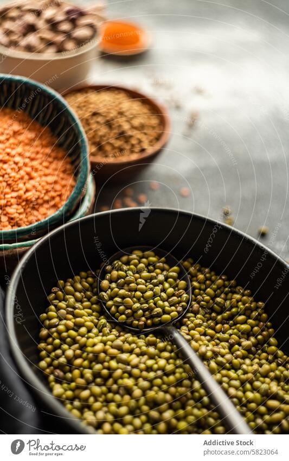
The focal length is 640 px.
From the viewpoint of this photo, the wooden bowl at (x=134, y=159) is 41.2 cm away.
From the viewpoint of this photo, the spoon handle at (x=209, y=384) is 30.4 cm away.
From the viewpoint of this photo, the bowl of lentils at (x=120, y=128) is 43.9 cm away.
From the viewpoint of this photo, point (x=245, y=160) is 48.3 cm away.
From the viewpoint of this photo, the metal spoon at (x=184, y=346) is 31.7 cm away.
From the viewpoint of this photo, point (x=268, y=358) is 32.9 cm away.
